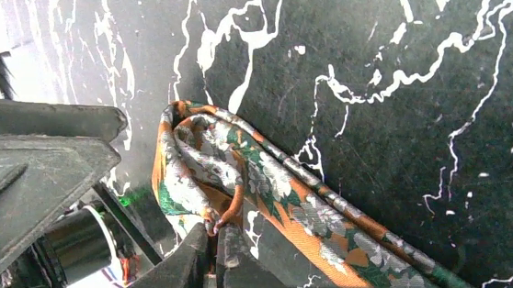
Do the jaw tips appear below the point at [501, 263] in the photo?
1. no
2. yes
1
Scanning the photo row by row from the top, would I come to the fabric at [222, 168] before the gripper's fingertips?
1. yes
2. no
1
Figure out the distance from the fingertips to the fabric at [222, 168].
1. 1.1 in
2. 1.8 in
1
